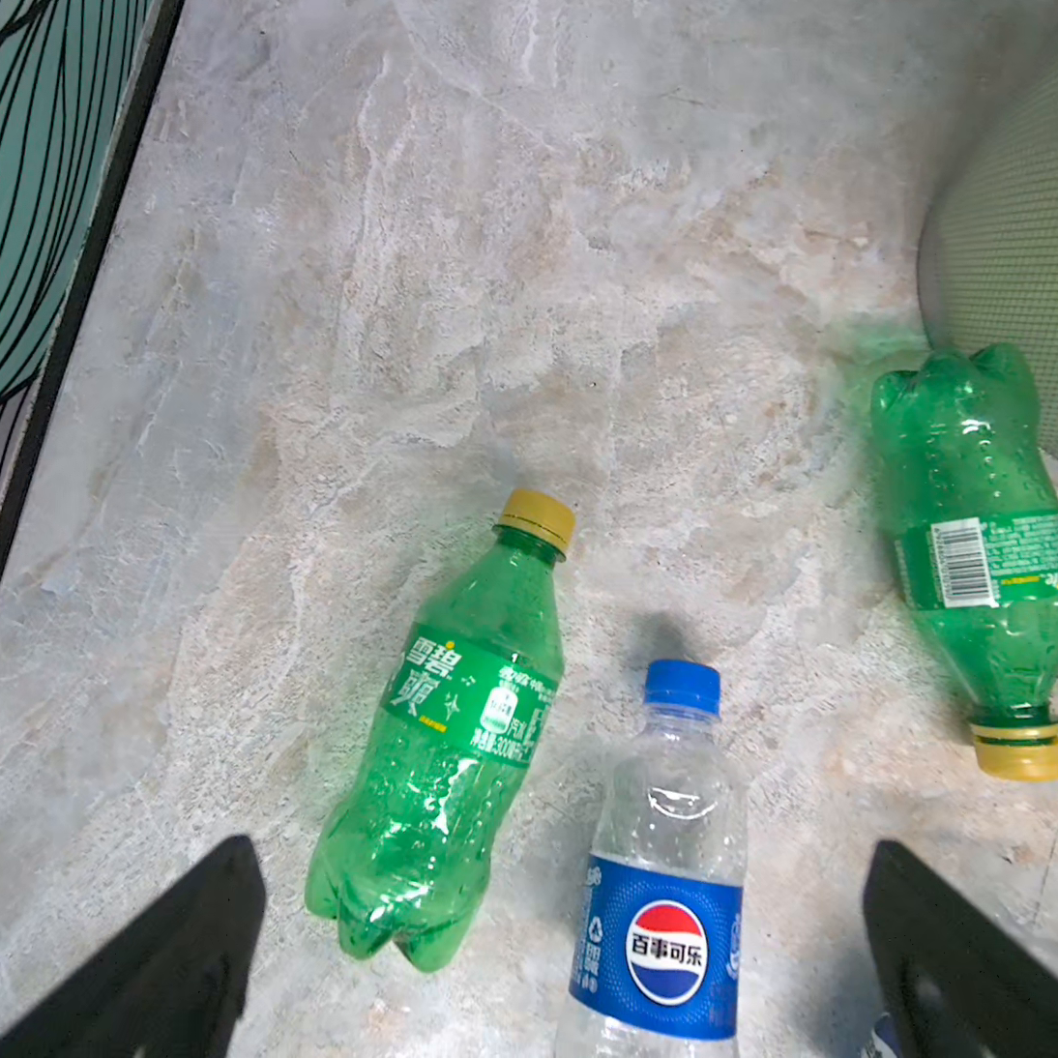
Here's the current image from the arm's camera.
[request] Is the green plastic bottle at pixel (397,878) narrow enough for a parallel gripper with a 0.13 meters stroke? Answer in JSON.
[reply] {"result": true}
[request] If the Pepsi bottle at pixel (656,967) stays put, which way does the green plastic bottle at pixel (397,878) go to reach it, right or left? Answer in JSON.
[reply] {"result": "right"}
